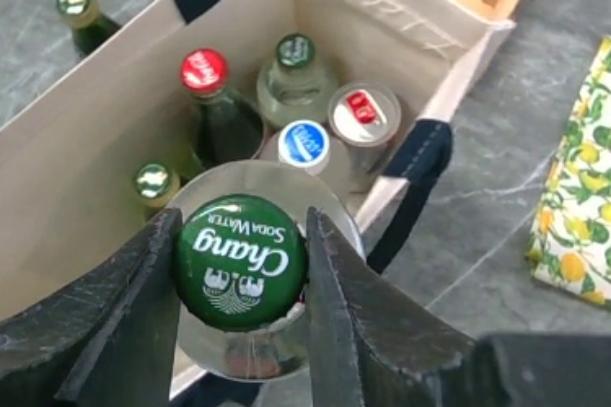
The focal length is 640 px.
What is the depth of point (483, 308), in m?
0.54
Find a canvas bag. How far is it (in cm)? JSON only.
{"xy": [54, 212], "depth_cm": 40.7}
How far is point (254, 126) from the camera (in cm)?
42.9
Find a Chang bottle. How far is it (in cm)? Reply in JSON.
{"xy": [297, 83], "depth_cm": 46.3}
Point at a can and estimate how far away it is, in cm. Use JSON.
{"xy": [362, 108], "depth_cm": 46.4}
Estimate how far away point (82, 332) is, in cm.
7.7
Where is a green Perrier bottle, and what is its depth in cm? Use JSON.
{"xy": [77, 5], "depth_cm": 44.8}
